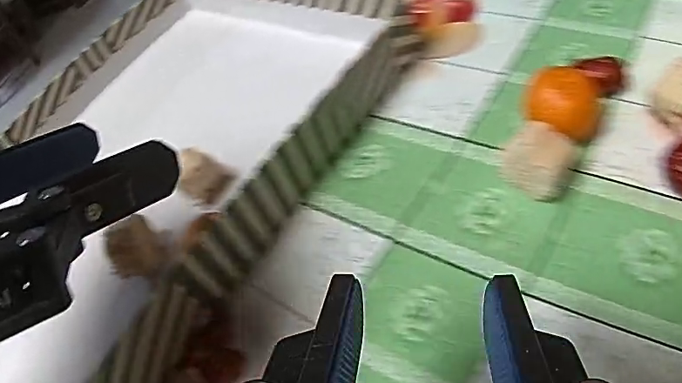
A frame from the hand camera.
**Quick check: is the orange seen at [562, 98] less than 2.6 inches wide? Reply YES or NO.**
YES

**Identify the direction, left or right, in which the orange seen at [562, 98] must move to be horizontally centred in the picture.**
left

